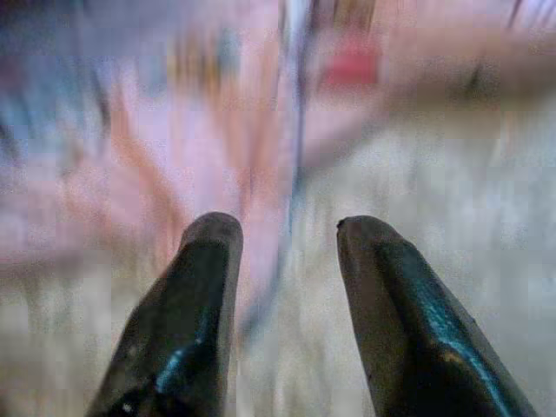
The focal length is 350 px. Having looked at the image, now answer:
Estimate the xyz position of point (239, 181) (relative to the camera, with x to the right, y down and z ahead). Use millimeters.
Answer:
(-35, -23, 330)

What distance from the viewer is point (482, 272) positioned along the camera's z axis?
1.007 ft

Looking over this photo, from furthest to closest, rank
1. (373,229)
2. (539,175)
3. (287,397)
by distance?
(539,175), (287,397), (373,229)

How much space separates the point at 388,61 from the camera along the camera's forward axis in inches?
15.98

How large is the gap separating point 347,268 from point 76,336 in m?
0.306

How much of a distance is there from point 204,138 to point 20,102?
19.2cm

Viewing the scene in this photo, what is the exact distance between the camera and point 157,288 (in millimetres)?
65

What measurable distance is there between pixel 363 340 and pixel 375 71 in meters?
0.384

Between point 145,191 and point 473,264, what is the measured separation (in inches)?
12.10

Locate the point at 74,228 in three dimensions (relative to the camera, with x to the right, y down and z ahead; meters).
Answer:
(-0.188, 0.021, 0.324)

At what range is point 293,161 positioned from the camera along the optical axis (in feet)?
1.172

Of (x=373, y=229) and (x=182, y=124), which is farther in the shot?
(x=182, y=124)

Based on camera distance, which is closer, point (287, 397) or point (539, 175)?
point (287, 397)

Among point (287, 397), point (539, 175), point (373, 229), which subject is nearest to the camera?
point (373, 229)

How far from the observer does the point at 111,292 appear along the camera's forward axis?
0.311 m

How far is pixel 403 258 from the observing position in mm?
71

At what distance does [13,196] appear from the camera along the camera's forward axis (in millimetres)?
320

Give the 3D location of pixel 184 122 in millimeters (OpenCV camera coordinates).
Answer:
(-90, -82, 342)

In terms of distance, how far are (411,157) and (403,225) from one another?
0.257 feet

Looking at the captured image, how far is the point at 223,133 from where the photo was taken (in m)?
0.343

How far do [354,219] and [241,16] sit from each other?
339 millimetres

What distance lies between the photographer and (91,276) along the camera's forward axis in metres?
0.316

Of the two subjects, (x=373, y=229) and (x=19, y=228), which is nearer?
(x=373, y=229)
